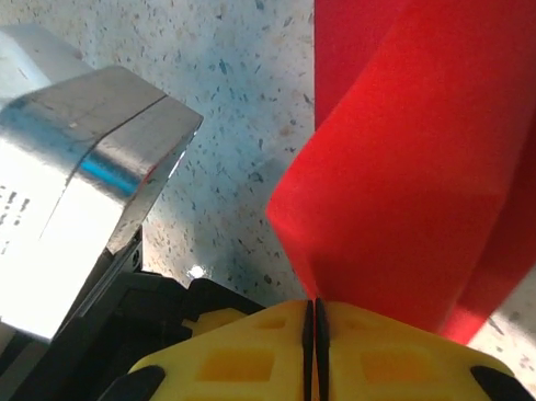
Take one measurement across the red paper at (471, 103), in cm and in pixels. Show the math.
Physical size ~ 3.6 cm
Edges: (373, 54), (527, 131)
Apparent size = sqrt((527 - 373)**2 + (131 - 54)**2) = 172 px
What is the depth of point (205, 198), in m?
0.167
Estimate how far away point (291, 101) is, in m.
0.126
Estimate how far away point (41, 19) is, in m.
0.250
